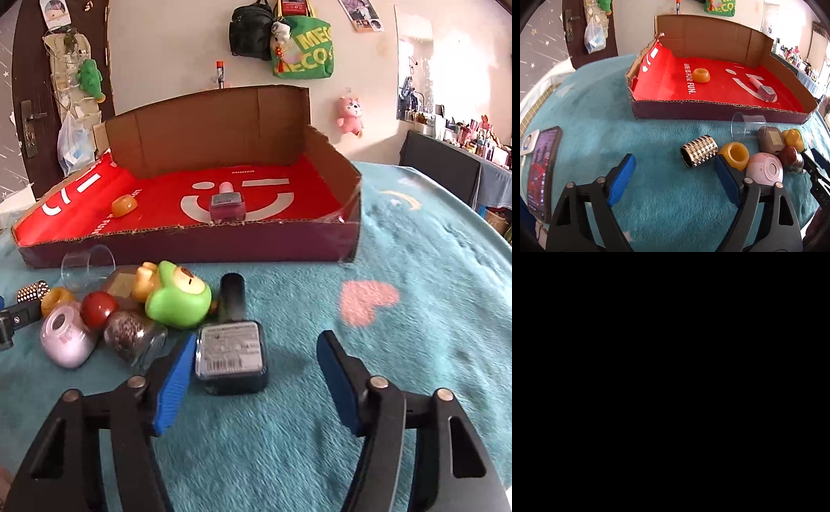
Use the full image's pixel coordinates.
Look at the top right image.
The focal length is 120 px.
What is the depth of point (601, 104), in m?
0.181
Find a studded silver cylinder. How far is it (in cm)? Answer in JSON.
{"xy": [699, 154], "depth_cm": 10.6}
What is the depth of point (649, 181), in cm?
10.6
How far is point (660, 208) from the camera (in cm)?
8.9
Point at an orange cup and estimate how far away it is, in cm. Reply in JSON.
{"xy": [735, 155], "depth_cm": 11.2}
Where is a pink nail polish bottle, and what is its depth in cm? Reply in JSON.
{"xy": [765, 90], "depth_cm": 18.6}
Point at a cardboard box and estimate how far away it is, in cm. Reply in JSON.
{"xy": [714, 112], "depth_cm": 13.6}
